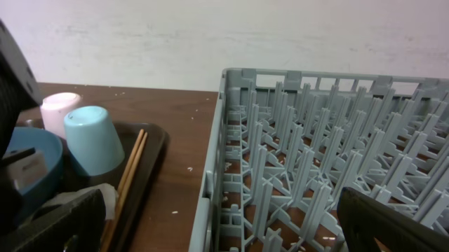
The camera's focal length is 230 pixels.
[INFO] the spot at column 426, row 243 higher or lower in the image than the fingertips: lower
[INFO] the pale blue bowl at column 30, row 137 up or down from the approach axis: down
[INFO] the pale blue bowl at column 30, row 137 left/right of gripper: left
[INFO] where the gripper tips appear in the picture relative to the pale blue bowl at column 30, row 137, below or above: below
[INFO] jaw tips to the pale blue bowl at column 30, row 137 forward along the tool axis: 23 centimeters
